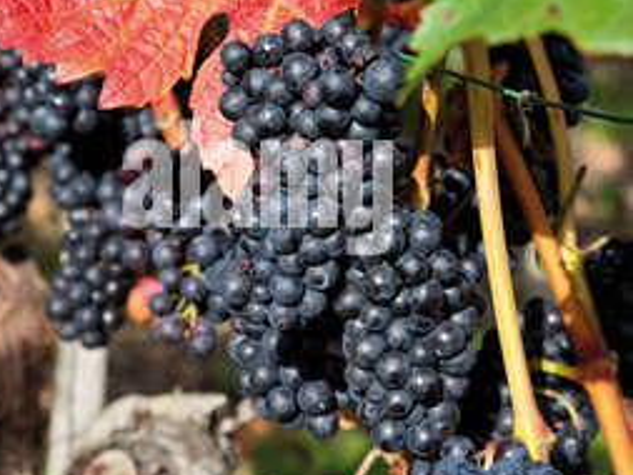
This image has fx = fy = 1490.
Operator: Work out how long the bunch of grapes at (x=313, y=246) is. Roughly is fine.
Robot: About 13 cm.
